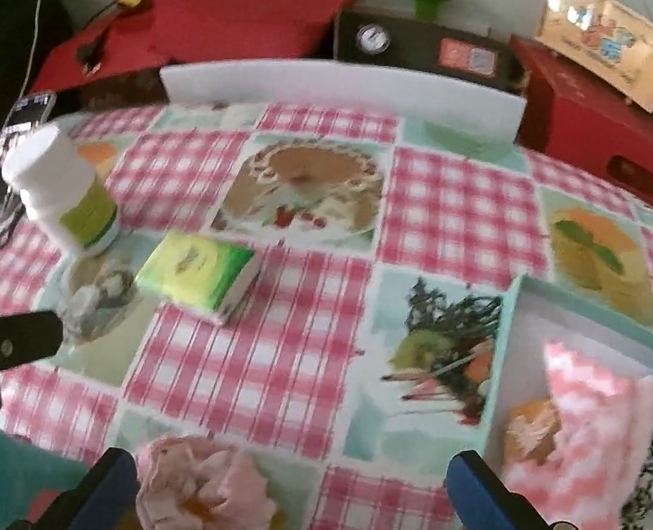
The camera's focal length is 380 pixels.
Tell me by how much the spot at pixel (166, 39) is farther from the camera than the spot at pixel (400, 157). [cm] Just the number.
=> 6.9
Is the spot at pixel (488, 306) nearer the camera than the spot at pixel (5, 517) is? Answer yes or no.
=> no
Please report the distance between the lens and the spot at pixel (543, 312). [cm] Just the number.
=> 20.5
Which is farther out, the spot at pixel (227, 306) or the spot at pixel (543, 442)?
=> spot at pixel (227, 306)
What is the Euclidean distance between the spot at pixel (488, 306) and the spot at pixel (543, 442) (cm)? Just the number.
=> 9.2
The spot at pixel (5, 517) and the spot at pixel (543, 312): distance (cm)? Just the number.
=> 30.0
